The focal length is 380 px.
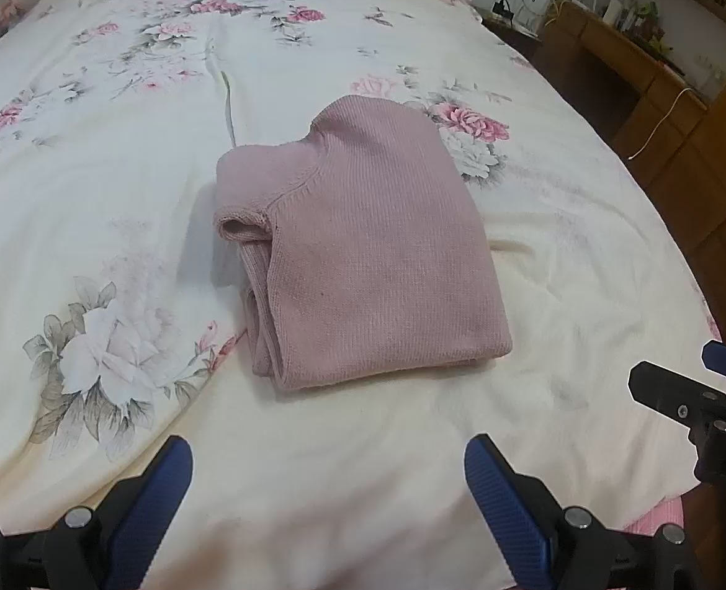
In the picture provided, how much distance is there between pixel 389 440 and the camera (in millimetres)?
269

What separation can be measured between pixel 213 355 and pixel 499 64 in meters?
0.99

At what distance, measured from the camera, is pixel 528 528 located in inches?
2.82

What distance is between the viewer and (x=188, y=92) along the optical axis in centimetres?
50.8

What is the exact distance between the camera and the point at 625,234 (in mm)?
493

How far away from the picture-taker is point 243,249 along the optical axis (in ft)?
0.91

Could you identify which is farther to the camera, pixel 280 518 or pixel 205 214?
pixel 205 214

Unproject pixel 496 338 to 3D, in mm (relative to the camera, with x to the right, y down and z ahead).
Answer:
(108, 33, 292)

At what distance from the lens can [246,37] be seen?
66.3cm

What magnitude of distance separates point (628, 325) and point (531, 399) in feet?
0.65

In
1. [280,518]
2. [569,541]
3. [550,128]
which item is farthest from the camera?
[550,128]

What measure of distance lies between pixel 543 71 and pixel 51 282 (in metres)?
2.28

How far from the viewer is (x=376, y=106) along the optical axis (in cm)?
35.5

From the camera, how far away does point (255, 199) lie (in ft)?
0.92

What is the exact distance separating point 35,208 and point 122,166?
124 millimetres

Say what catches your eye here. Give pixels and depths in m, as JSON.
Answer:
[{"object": "bed", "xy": [15, 243], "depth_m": 0.290}, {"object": "pink knit sweater", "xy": [363, 243], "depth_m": 0.288}]

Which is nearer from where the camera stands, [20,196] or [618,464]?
[618,464]

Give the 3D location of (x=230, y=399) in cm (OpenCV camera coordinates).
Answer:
(-9.8, 7.6, 26.1)
